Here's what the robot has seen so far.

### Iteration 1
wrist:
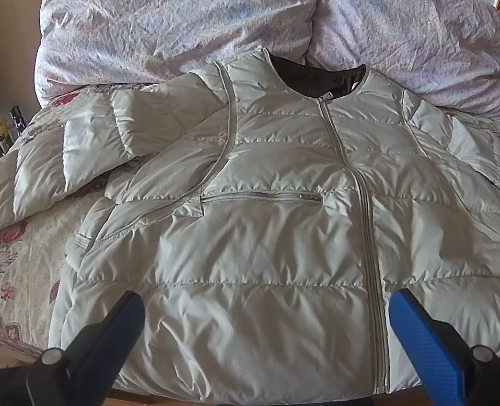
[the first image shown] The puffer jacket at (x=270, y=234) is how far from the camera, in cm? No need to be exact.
25cm
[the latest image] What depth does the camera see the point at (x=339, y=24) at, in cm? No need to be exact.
51cm

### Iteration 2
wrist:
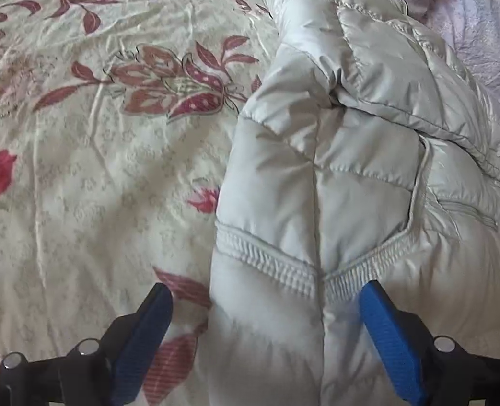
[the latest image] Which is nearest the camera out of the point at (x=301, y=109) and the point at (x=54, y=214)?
the point at (x=54, y=214)

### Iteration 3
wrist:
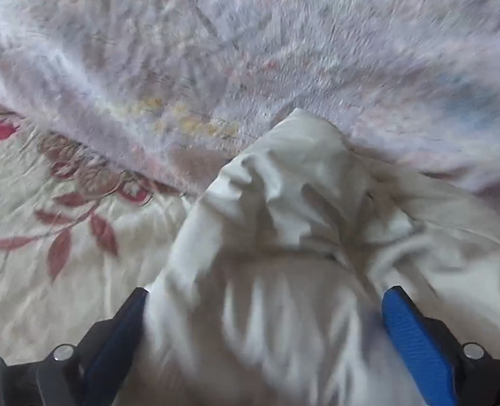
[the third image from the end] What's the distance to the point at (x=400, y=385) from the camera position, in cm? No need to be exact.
19cm
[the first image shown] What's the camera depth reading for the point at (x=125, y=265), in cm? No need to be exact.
24cm
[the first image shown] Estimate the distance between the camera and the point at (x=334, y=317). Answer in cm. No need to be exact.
22cm
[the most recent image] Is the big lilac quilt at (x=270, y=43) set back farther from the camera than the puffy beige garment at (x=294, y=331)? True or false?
true
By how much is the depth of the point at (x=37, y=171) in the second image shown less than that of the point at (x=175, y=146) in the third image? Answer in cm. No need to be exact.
6cm
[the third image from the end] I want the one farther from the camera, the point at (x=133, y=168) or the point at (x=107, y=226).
the point at (x=133, y=168)
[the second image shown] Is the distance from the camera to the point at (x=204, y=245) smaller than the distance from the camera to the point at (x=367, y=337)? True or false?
false
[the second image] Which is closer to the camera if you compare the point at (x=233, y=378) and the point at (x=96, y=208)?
the point at (x=233, y=378)
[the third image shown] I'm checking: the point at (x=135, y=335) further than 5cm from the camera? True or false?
true
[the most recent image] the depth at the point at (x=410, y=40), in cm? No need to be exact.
15cm
